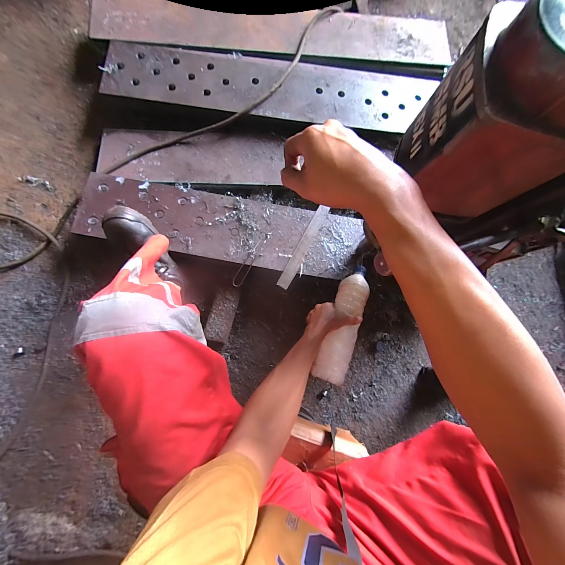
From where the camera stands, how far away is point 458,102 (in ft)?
0.828

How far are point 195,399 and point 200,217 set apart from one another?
529mm

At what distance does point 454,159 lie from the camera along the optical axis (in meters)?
0.280

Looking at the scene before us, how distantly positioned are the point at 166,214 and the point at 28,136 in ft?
1.921

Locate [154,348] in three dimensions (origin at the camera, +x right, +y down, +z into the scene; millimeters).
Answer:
(-137, 70, 264)

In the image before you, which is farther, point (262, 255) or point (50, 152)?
point (50, 152)

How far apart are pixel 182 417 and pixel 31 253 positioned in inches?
32.37

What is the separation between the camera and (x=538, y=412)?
0.616ft

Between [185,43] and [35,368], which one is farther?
[185,43]

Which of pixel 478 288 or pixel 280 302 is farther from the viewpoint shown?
pixel 280 302

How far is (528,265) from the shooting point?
3.028ft

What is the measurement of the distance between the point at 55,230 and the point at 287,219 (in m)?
0.709

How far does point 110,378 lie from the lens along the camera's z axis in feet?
0.819

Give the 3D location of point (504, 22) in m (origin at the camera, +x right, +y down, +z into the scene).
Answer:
(0.203, -0.238, 0.227)

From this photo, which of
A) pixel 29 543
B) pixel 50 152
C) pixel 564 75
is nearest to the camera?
pixel 564 75

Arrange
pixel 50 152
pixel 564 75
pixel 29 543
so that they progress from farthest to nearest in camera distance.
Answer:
pixel 50 152
pixel 29 543
pixel 564 75

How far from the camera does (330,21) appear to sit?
2.891 ft

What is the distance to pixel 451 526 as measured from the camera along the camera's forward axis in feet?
1.157

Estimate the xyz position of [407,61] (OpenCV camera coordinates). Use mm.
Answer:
(453, -799, 899)

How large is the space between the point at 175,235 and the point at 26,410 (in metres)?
0.638

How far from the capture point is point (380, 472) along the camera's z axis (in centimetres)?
45.6

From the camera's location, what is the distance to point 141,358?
257 mm

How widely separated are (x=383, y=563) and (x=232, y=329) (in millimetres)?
578
